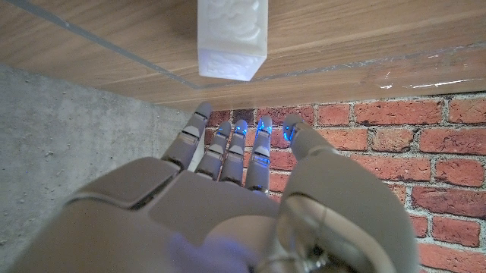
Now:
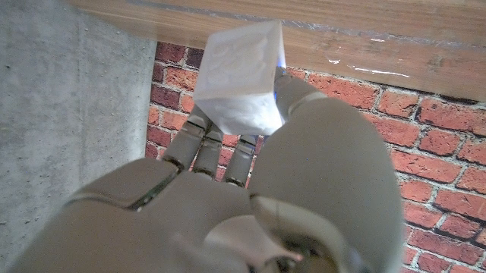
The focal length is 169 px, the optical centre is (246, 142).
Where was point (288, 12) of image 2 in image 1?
[340, 58]
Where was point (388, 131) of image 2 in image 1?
[476, 142]
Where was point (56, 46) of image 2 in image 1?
[139, 134]
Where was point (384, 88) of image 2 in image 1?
[449, 97]
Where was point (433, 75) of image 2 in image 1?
out of view
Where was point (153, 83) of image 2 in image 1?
[205, 147]
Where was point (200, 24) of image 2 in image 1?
[250, 89]
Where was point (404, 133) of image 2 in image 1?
out of view
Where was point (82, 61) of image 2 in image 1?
[155, 141]
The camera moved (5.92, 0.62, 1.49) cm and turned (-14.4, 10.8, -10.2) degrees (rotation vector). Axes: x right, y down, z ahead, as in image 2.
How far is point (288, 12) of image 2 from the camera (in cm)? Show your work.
Match in image 1: (340, 58)
Lens distortion: small, but non-square pixels can throw off triangulation
Depth by eye ≈ 22.2 cm
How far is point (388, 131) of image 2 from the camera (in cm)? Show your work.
Match in image 1: (476, 142)
Lens distortion: small
Corrected for the turn = (476, 142) rotated by (14.4, -10.8, 10.2) degrees = (404, 134)
Shift in x = 404 - 388 = 16 px
Pixels from centre = 404 - 246 = 158 px
Depth = (focal length * move right - pixels from centre * move ahead) / shift = (169 * 5.92 - 158 * 1.49) / 16 = (1000.48 - 235.42) / 16 = 765.06 / 16 = 47.8 cm
